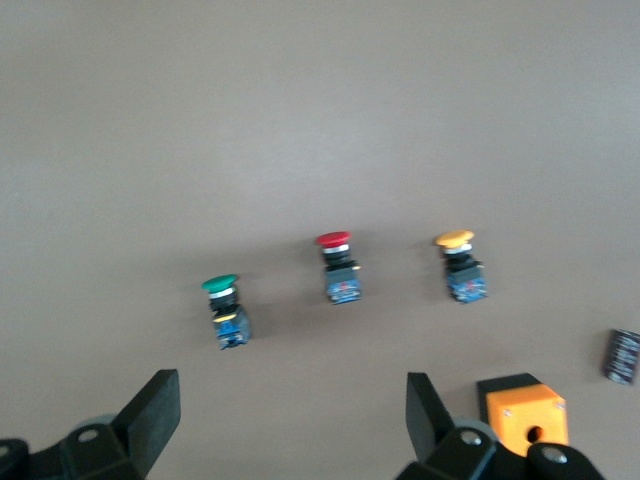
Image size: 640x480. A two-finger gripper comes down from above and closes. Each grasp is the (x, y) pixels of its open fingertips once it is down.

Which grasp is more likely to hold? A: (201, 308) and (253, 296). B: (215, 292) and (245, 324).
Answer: A

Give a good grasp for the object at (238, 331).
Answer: [[208, 313], [252, 303]]

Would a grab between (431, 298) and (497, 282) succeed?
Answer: Yes

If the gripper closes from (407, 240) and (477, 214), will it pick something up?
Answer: No

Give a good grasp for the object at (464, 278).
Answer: [[435, 272], [483, 257]]

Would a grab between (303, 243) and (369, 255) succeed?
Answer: Yes

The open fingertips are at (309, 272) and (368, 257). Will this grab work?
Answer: Yes

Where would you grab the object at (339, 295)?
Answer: [[314, 270], [364, 261]]

